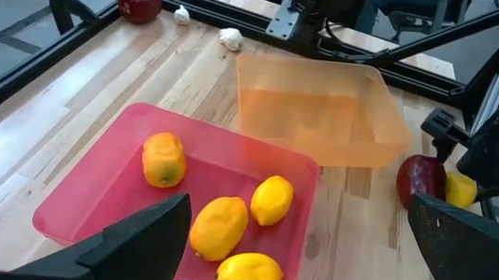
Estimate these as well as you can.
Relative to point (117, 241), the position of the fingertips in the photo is higher.
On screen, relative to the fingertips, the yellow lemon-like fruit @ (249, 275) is lower.
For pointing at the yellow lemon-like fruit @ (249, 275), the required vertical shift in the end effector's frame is down.
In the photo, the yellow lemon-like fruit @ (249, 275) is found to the left of the gripper.
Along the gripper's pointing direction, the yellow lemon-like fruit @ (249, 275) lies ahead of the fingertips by 14.7 centimeters.
